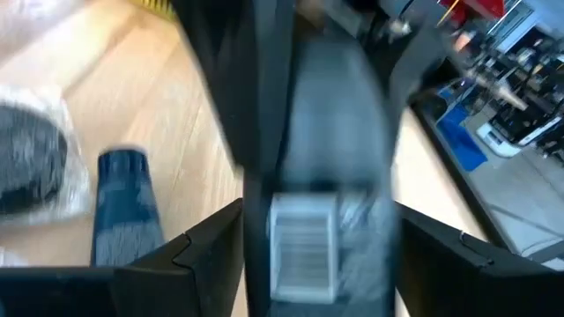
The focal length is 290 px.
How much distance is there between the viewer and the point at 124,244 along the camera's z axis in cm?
14.9

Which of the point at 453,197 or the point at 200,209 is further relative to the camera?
the point at 453,197

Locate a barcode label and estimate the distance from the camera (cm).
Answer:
[304,242], 7.7 cm

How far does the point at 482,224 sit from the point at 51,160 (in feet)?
1.574

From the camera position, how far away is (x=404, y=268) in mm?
84

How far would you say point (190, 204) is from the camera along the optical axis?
20.9 centimetres

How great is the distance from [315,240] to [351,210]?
0.041 feet

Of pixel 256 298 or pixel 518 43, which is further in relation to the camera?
pixel 518 43

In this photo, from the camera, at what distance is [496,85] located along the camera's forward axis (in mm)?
2224

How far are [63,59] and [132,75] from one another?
0.053m

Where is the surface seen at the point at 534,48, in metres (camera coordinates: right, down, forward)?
(2.870, -1.288, 3.274)

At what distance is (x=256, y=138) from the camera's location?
72 mm

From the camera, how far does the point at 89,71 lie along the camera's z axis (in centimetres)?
24.7

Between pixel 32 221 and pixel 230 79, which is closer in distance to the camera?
pixel 230 79

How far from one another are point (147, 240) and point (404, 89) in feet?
0.473

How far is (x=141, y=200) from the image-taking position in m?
0.164

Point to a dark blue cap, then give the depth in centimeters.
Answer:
(123,172), 16.8 centimeters

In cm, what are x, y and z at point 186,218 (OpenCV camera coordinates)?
(-6.6, 3.9, 19.9)

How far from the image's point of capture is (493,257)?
2.47 inches
